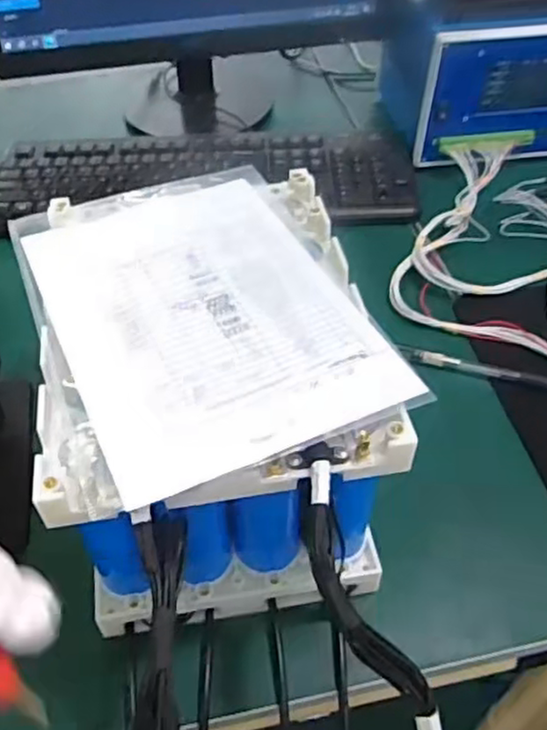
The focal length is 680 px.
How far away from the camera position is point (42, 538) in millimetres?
475

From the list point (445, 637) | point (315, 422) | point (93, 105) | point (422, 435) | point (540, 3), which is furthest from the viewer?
point (93, 105)

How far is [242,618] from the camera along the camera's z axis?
423mm

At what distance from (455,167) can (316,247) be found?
358 mm

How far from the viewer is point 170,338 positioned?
36.3 centimetres

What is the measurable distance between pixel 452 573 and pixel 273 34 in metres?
0.621

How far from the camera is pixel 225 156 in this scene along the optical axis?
72.8 cm

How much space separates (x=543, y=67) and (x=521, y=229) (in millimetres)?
160

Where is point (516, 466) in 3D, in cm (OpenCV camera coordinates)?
(17.2, 7.3, 49.5)

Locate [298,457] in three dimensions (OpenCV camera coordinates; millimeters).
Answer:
(11, 44, 323)

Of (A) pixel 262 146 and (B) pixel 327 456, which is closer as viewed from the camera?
(B) pixel 327 456

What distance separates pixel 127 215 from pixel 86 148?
0.349 m

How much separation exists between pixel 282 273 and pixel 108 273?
102mm

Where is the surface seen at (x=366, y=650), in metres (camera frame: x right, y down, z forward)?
(0.041, 0.126, 0.303)

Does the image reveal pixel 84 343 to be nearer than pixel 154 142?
Yes

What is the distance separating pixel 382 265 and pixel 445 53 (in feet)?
0.675

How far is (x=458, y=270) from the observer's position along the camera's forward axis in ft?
2.063

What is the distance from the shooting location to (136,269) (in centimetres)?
40.1

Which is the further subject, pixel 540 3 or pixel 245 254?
pixel 540 3

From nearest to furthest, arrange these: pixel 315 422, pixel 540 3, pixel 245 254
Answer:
1. pixel 315 422
2. pixel 245 254
3. pixel 540 3

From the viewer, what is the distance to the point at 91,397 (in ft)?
1.087

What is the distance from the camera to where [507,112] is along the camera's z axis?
69.9 cm

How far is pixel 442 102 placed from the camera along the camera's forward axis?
2.236ft
